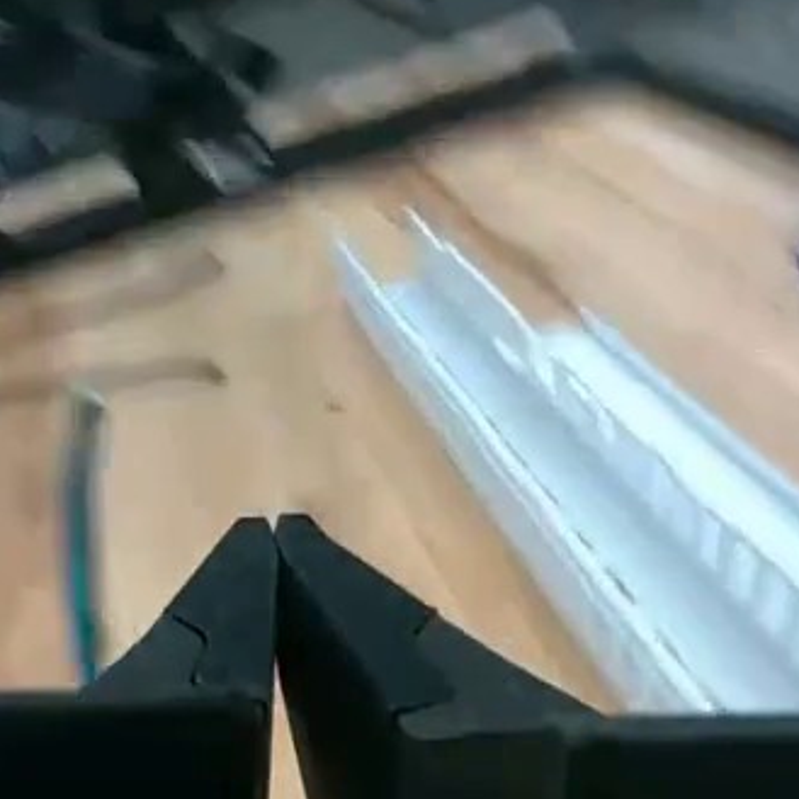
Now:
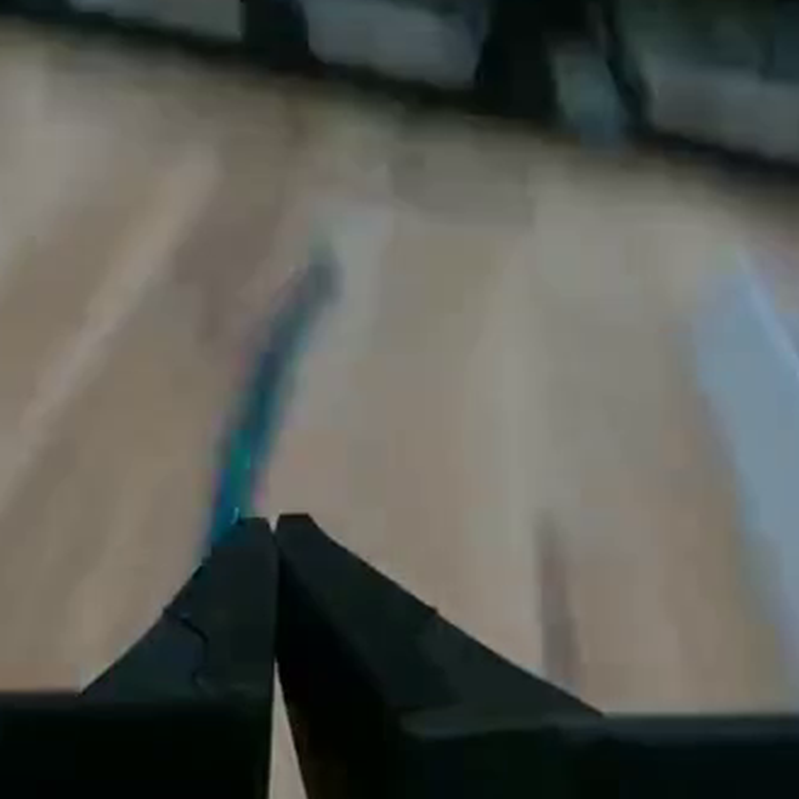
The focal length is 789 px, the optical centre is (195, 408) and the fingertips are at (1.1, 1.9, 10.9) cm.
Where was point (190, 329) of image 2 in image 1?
[10, 511]
